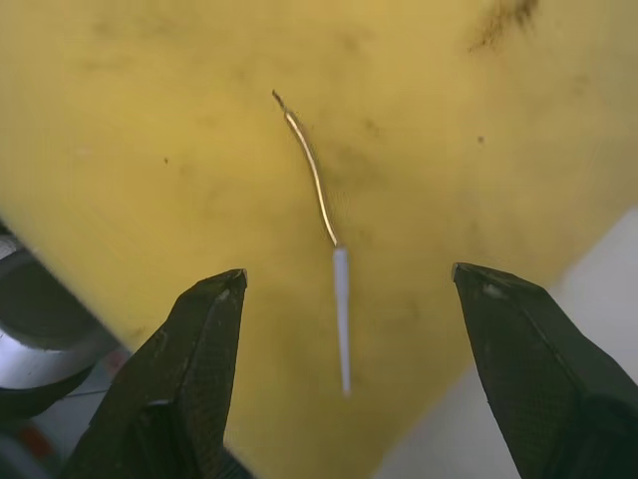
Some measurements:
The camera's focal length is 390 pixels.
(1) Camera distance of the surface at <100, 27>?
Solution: 11.8 centimeters.
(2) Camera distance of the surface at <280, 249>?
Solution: 11.9 centimeters.
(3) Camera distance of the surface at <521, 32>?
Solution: 12.5 centimeters.
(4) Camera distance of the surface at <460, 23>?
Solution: 12.4 centimeters.
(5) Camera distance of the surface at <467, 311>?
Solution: 9.8 centimeters.
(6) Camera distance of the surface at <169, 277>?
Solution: 11.7 centimeters.
